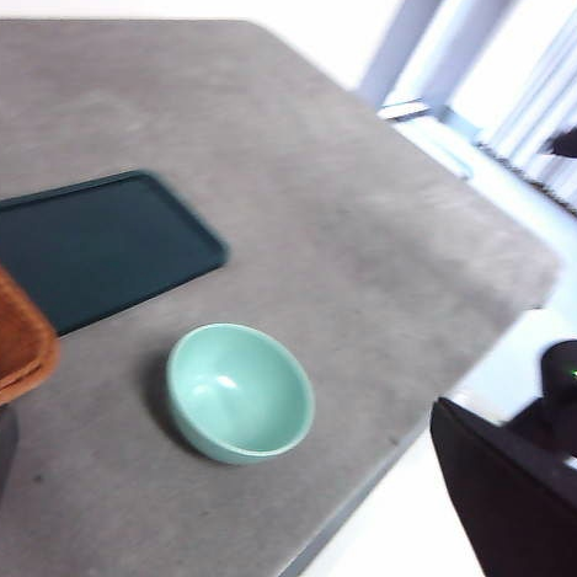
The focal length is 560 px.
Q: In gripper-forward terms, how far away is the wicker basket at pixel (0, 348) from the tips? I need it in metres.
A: 0.265 metres.
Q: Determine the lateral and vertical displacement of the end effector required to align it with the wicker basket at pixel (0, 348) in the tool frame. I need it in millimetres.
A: Left: 168 millimetres / down: 120 millimetres.
